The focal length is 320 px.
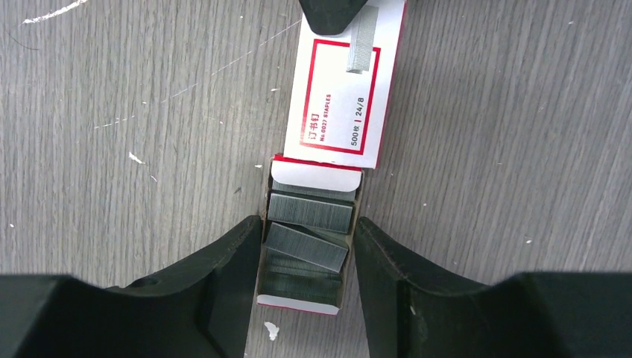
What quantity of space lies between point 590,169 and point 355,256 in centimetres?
11.4

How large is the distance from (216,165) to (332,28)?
0.077m

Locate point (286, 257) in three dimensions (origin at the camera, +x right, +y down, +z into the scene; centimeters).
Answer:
(-1.1, 3.3, 14.5)

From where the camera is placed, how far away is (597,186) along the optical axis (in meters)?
0.145

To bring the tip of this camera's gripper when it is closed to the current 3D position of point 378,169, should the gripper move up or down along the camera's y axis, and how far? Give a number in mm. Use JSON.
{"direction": "up", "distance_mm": 24}

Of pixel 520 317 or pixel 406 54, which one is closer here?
pixel 520 317

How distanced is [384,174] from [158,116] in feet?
0.345

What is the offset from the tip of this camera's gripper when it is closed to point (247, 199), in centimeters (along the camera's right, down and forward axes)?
(-2.7, -1.0, 0.1)

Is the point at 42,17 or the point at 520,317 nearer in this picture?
the point at 520,317

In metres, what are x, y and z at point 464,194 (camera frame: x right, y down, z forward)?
(0.070, 0.005, 0.147)

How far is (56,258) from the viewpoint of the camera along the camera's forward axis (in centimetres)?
15.8

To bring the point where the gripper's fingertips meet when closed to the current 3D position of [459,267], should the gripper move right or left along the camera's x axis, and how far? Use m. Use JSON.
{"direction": "right", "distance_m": 0.074}

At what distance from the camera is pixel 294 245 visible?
0.141 m

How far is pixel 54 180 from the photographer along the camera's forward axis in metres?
0.151

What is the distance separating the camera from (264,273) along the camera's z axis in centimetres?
14.8

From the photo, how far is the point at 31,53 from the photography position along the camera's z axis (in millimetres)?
141

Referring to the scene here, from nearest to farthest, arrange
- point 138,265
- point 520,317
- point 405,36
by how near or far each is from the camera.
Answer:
1. point 520,317
2. point 405,36
3. point 138,265

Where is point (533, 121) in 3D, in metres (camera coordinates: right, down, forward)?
(0.098, -0.027, 0.141)

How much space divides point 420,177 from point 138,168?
13.0cm

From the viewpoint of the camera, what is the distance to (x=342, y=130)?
13.0cm

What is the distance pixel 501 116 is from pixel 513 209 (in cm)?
4.3

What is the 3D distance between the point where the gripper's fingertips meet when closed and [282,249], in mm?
17

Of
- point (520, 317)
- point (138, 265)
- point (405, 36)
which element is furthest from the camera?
point (138, 265)

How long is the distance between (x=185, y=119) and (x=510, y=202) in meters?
0.153

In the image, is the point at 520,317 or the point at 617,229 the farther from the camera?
the point at 617,229

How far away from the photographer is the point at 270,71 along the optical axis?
0.459 ft

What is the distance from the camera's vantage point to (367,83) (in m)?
0.127
